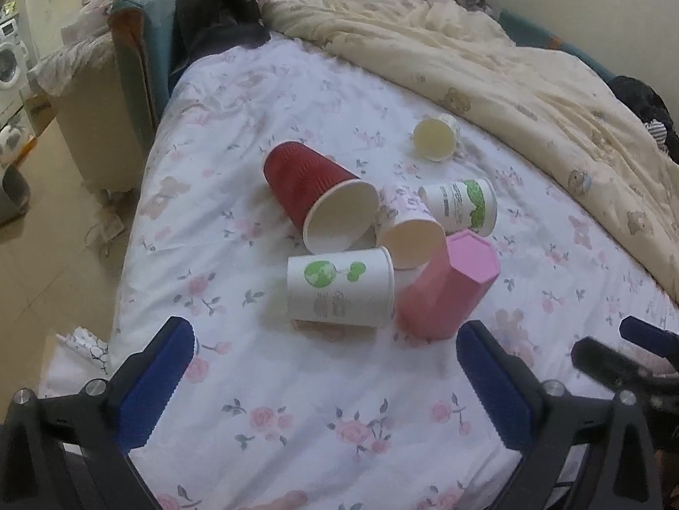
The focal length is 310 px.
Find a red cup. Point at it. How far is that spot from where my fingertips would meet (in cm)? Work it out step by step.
Where the fingertips would meet: pixel (324, 313), depth ≈ 13.1 cm
Red cup: pixel (332, 205), depth ≈ 27.7 cm
Ahead = object depth - fingertip depth = 27.7 - 13.1 = 14.6 cm
Right of the fingertips ≈ 0.7 cm
Down from the fingertips ≈ -5.9 cm
Total distance = √(ahead² + right² + down²) = √(14.6² + 0.7² + (-5.9)²) = 15.8 cm
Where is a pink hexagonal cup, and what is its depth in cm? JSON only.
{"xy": [433, 308], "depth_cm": 24.3}
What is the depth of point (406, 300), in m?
0.276
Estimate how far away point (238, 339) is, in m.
0.240
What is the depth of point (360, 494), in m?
0.165
